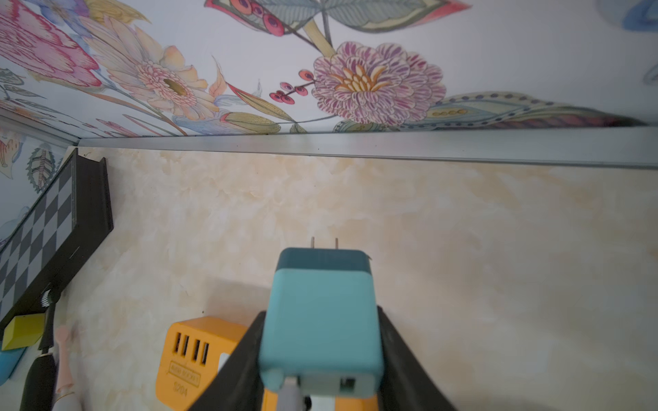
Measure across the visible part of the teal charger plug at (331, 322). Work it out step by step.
Physical size ≈ 3.8 cm
Edges: (265, 319), (379, 325)
Size in the image = sqrt((379 - 265)^2 + (325 - 319)^2) = 114 px
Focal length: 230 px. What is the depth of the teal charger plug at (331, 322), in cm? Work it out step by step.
Depth = focal length * physical size / size in the image = 230 * 3.8 / 114 = 7.7 cm
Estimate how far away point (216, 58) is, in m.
0.167
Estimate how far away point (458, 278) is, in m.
0.132
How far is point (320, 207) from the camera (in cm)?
18.6
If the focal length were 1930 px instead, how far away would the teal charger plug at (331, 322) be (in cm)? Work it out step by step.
Depth = focal length * physical size / size in the image = 1930 * 3.8 / 114 = 64.3 cm
